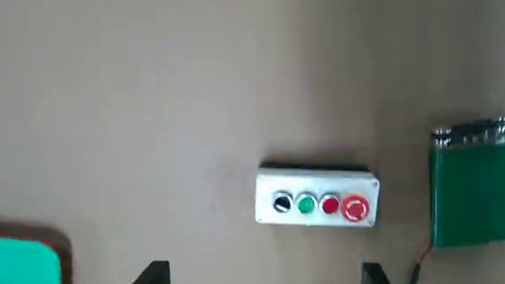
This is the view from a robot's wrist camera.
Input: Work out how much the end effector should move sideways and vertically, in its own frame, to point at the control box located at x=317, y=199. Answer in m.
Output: right 0.045 metres and down 0.051 metres
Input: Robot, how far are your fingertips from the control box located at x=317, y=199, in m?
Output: around 0.334 metres
